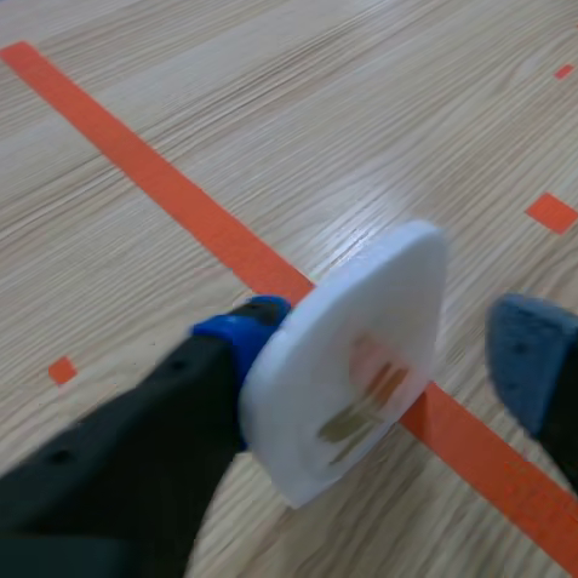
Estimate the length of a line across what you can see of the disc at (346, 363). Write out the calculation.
True size ≈ 6.2 cm
Edges: (255, 455), (445, 266)
Apparent size = √((445 − 255)² + (455 − 266)²) = 268 px
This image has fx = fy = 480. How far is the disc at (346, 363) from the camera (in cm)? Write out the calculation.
Distance = focal length × true size / apparent size = 480 × 6.2 / 268 = 11.1 cm
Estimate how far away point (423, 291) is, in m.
0.12
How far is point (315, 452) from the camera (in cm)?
12.1
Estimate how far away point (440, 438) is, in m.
0.16
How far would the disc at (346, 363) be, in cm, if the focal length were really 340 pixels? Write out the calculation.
Distance = focal length × true size / apparent size = 340 × 6.2 / 268 = 7.9 cm
